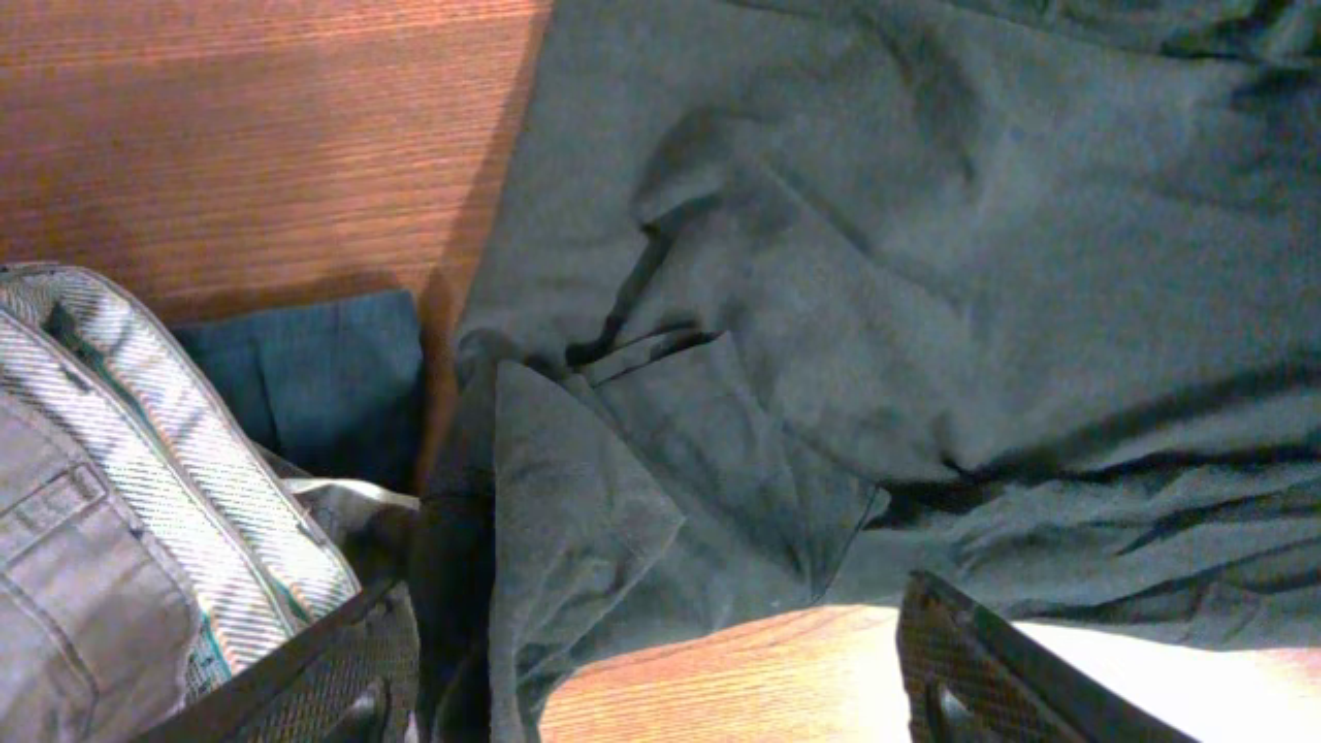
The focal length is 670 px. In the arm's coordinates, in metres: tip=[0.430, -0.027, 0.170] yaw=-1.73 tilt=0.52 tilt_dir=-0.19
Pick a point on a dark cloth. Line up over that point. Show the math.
Dark cloth: at (892, 329)
Spot straight below the gripper: (651, 492)
Error right in the picture ≈ 0.100 m
Error up in the picture ≈ 0.066 m
Picture right, in the arm's axes = (cos(yaw), sin(yaw)) = (cos(-1.73), sin(-1.73)) = (-0.159, -0.987)
Picture up, in the arm's axes = (-sin(yaw), cos(yaw)) = (0.987, -0.159)
Move = error right × picture right + error up × picture up = 0.100 × (-0.159, -0.987) + 0.066 × (0.987, -0.159) = (0.049, -0.109) m
New position = tip + move = (0.430, -0.027) + (0.049, -0.109) = (0.479, -0.136) m
Length of the move = √(0.049² + (-0.109)²) = 0.120 m
Already lined up (within 0.02 m)? 0.120 ≥ 0.02, so no
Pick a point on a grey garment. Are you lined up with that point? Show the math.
Grey garment: at (98, 607)
Spot straight below the gripper: (651, 492)
Error right in the picture ≈ -0.158 m
Error up in the picture ≈ -0.028 m
Picture right, in the arm's axes = (cos(yaw), sin(yaw)) = (cos(-1.73), sin(-1.73)) = (-0.159, -0.987)
Picture up, in the arm's axes = (-sin(yaw), cos(yaw)) = (0.987, -0.159)
Move = error right × picture right + error up × picture up = -0.158 × (-0.159, -0.987) + (-0.028) × (0.987, -0.159) = (-0.003, 0.160) m
New position = tip + move = (0.430, -0.027) + (-0.003, 0.160) = (0.427, 0.133) m
Length of the move = √((-0.003)² + 0.160²) = 0.160 m
Lined up (within 0.02 m)? 0.160 ≥ 0.02, so no
